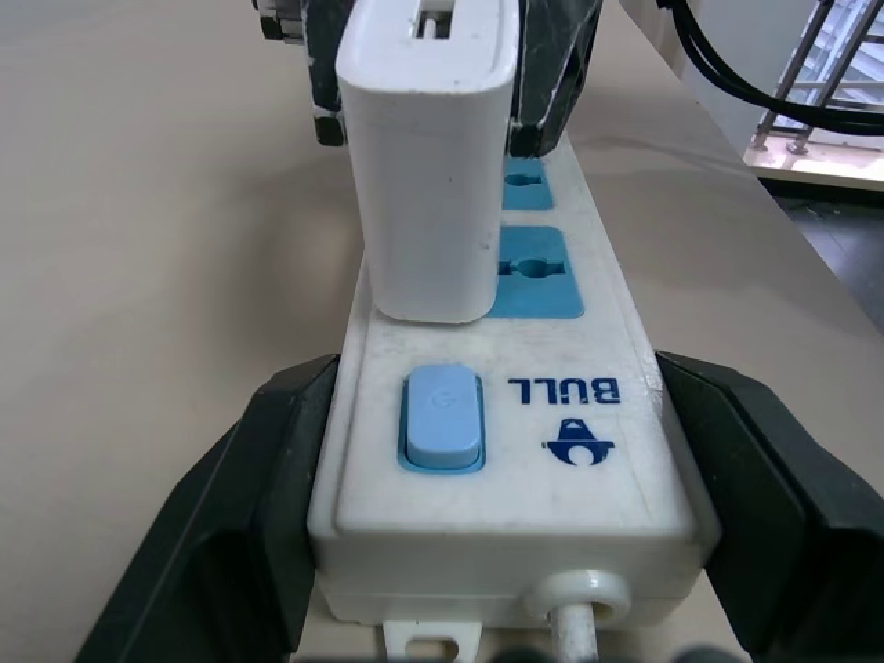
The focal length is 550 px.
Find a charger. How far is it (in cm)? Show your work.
Location: (427, 154)
Opposite edges: (351, 154), (504, 163)
Size in pixels = sqrt((504 - 351)^2 + (163 - 154)^2) = 153 px
Physical size ≈ 2.2 cm
Distance = focal length * physical size / size in pixels = 550 * 2.2 / 153 = 7.9 cm
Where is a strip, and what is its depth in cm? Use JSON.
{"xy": [580, 455], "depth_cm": 8.1}
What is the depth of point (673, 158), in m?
0.244
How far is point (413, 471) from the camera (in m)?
0.079
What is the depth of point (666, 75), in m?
0.333
